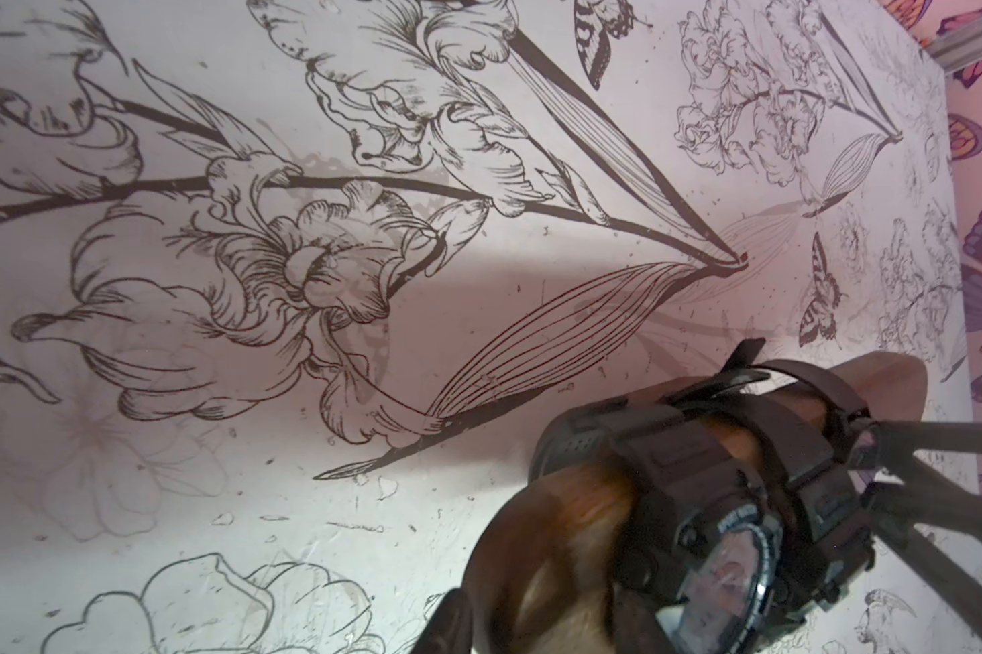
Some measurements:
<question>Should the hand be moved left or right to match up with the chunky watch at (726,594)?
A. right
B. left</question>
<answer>A</answer>
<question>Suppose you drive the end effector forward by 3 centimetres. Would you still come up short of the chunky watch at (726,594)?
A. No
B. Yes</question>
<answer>A</answer>
